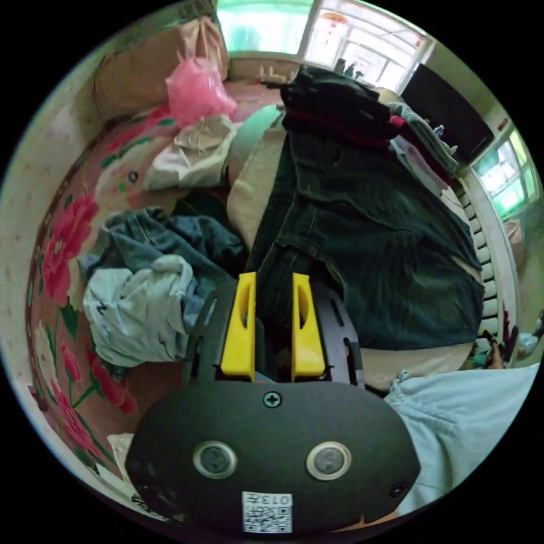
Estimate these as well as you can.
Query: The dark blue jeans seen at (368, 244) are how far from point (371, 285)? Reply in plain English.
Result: A straight line from point (371, 285) to the dark blue jeans seen at (368, 244) would be 9.1 cm long.
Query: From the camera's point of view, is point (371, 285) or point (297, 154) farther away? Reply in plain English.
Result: Between point (297, 154) and point (371, 285), the more distant from the lens is point (297, 154).
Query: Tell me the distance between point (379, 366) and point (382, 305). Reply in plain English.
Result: From point (379, 366) to point (382, 305) it is 14.1 cm.
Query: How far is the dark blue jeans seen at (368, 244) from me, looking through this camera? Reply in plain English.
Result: In this image, the depth of the dark blue jeans seen at (368, 244) is roughly 30.8 cm.
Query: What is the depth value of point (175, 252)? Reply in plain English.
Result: The estimated depth of point (175, 252) from the camera is 29.2 cm.
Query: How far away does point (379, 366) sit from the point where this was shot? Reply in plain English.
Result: As far as I can tell, point (379, 366) is 27.3 cm from the camera.
